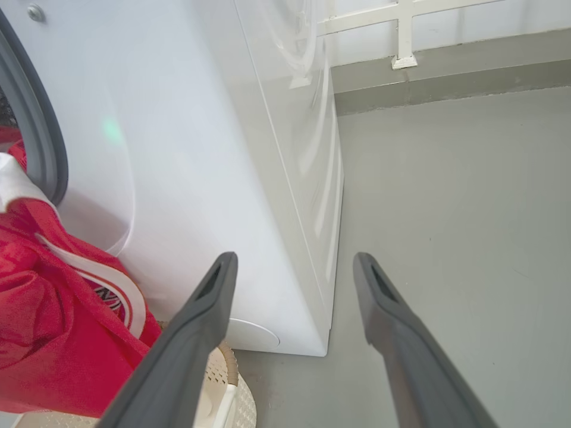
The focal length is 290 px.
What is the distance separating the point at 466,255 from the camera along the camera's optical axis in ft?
1.641

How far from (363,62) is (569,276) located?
3.165 feet

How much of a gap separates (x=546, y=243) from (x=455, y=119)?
1.537ft

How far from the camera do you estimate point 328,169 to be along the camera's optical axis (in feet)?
1.596

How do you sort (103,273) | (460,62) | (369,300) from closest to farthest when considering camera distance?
(369,300)
(103,273)
(460,62)

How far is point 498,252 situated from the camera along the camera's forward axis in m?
0.488

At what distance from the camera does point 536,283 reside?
1.422ft

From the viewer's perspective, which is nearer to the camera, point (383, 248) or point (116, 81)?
point (116, 81)

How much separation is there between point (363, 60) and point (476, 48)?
1.213ft

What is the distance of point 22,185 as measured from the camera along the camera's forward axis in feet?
0.786

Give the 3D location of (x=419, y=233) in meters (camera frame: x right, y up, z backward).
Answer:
(0.259, -0.038, -0.560)

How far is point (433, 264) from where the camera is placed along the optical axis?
50.3 centimetres

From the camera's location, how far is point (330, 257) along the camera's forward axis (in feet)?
1.519

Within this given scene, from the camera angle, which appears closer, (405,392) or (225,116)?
(405,392)

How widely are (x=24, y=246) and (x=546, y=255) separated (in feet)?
2.276

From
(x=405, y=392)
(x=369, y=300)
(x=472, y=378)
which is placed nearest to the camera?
(x=405, y=392)

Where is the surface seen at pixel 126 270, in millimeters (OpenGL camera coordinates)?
(-173, -62, -309)

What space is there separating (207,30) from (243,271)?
0.194 metres

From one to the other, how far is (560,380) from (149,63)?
53.6 cm

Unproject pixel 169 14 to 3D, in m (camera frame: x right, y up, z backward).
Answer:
(-0.053, 0.090, -0.137)

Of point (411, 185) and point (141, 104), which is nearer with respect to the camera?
point (141, 104)

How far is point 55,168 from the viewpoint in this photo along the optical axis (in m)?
0.246

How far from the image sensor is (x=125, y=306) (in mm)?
311
